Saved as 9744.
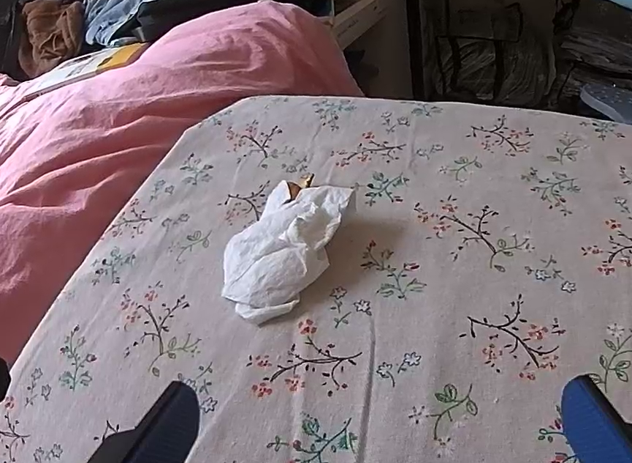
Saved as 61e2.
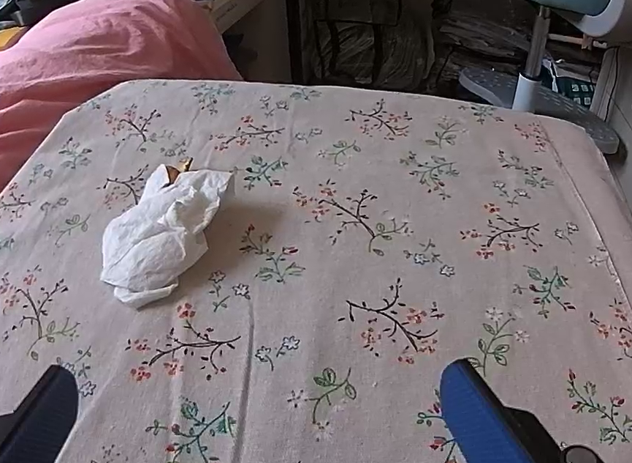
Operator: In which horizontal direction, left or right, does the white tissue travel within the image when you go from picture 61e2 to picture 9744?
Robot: right
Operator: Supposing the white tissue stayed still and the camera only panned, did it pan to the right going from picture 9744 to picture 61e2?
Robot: yes
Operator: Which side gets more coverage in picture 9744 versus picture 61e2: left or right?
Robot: left
